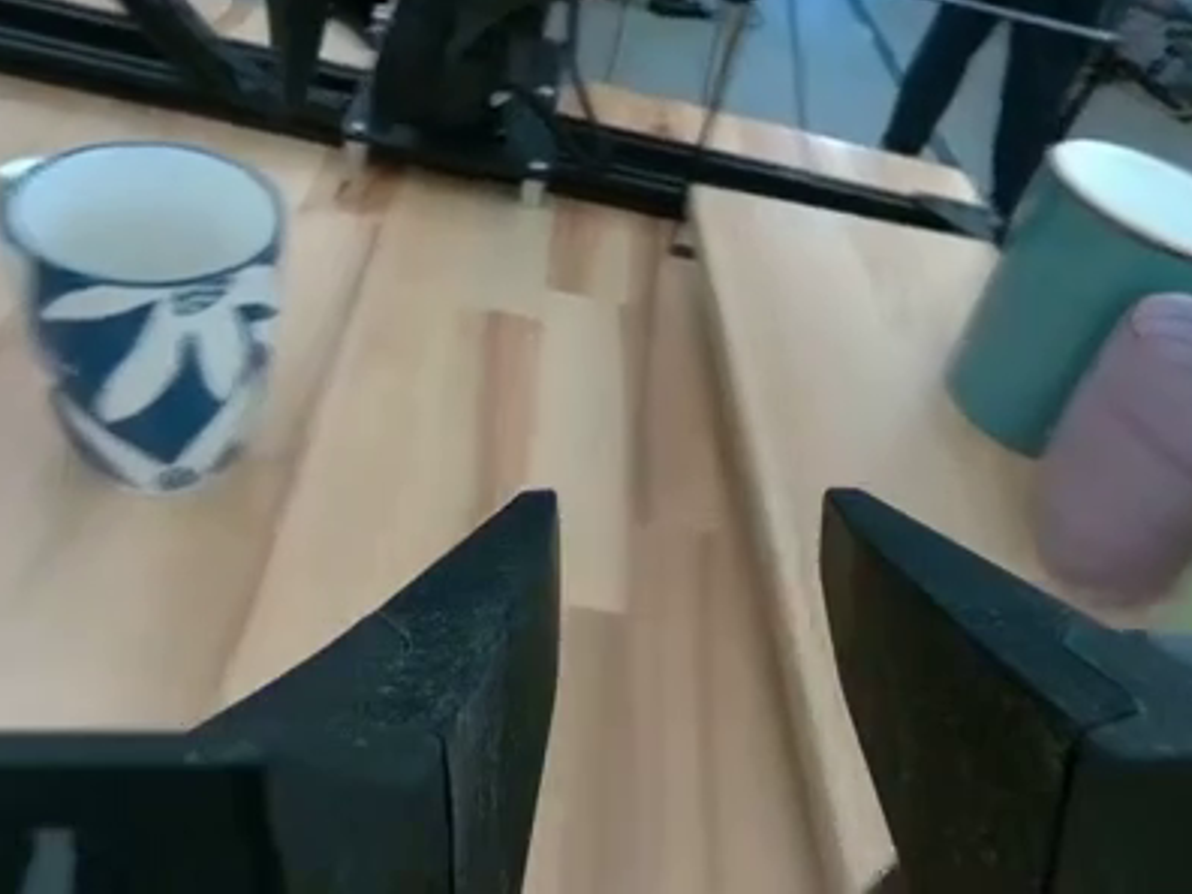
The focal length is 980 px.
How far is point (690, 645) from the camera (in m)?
0.373
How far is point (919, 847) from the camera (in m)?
0.081
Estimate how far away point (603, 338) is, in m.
0.509
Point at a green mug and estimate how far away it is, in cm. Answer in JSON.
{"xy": [1130, 230], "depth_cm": 37.4}
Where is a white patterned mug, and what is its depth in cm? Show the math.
Location: (139, 221)
Opposite edges: (138, 142), (138, 486)
Span in pixels = 486 - 142 = 344 px
True span ≈ 12.4 cm
Distance = focal length × true span / span in pixels = 980 × 12.4 / 344 = 35.3 cm
